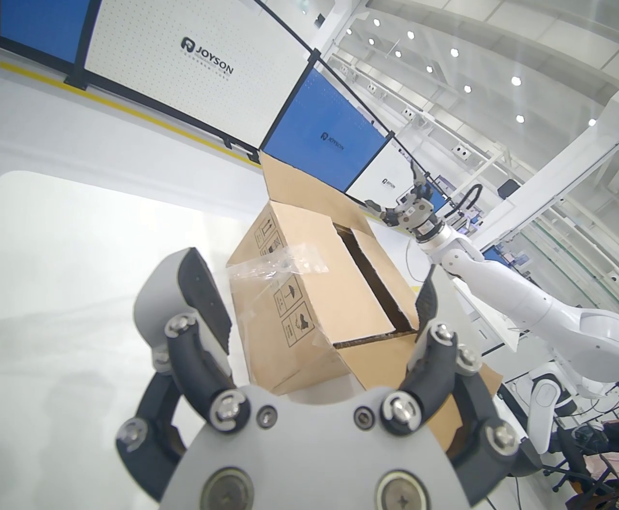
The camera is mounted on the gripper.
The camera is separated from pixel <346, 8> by 5.20 m.
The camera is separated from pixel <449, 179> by 5.89 m.
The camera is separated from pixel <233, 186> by 1.92 m.
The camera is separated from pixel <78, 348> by 0.22 m.
